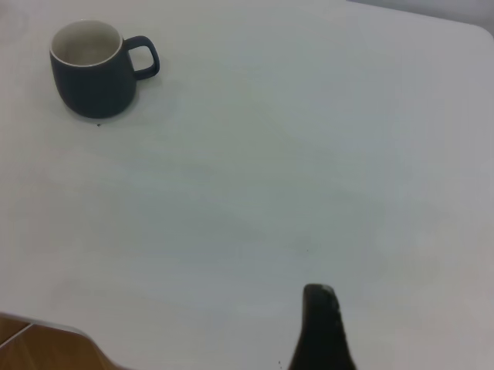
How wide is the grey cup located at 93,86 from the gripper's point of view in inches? 5.2
